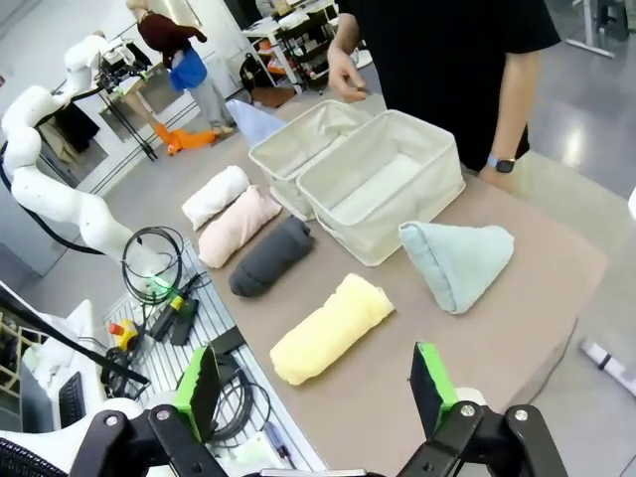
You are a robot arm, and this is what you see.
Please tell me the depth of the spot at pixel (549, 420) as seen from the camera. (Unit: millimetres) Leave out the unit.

1016

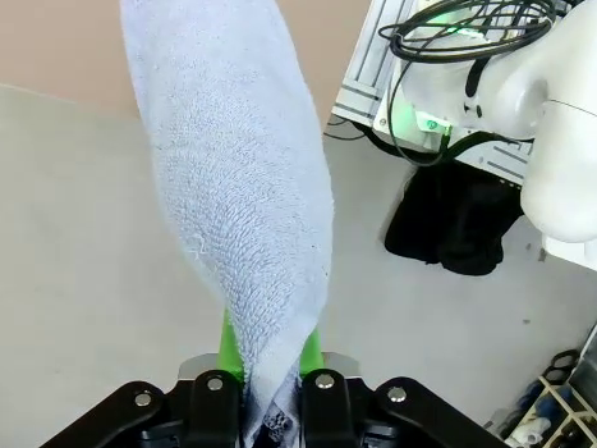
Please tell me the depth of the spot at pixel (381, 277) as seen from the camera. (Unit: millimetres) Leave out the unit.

1793

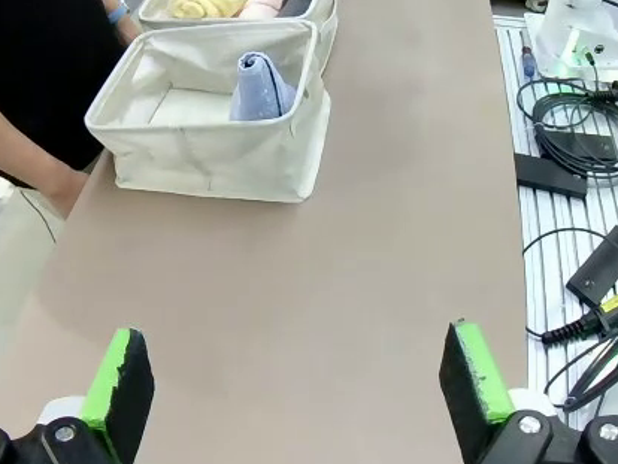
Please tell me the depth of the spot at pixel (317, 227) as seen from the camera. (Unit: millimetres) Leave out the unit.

664

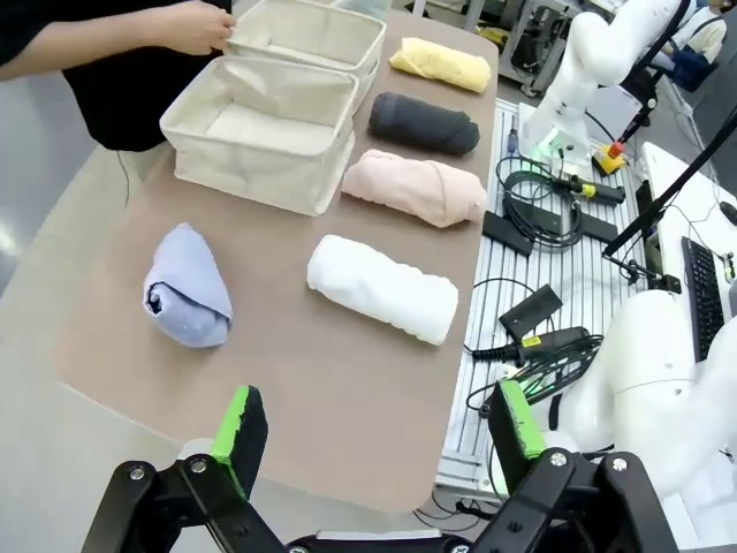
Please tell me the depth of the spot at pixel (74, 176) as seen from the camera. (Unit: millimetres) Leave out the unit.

1641

